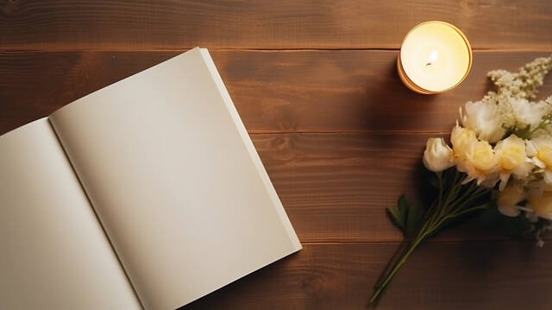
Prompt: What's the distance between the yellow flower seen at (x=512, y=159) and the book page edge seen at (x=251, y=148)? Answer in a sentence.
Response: The book page edge seen at (x=251, y=148) lies at a distance from the yellow flower seen at (x=512, y=159) of about 0.233 meters.

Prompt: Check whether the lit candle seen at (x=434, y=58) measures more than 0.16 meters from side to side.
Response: No

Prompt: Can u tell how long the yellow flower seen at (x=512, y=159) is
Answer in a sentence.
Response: At full length, the yellow flower seen at (x=512, y=159) measures close to 0.047 meters.

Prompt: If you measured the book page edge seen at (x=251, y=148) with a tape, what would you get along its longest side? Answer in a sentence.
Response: A ruler laid along the book page edge seen at (x=251, y=148) would read about 0.207 meters.

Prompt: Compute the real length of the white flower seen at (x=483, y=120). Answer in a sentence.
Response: The estimate for the length of the white flower seen at (x=483, y=120) is 0.044 meters.

